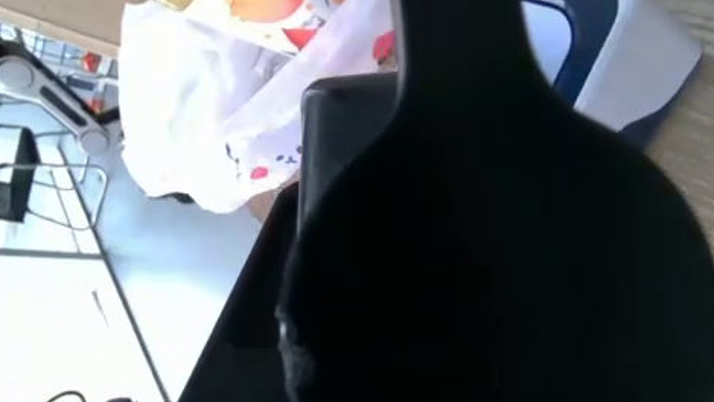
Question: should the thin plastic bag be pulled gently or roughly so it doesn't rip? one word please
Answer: gently

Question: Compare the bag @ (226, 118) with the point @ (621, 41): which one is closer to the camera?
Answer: The point @ (621, 41).

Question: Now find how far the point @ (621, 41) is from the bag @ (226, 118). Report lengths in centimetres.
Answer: About 23.8 centimeters.

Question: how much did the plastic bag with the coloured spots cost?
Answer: i can't tell what it cost from the photo.

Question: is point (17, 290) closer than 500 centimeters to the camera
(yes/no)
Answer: Yes.

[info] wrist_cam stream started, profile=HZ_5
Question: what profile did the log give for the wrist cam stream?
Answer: the log gave the profile as HZ_5.

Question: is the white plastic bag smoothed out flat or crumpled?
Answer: crumpled and loose

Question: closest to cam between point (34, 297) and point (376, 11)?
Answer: Point (376, 11).

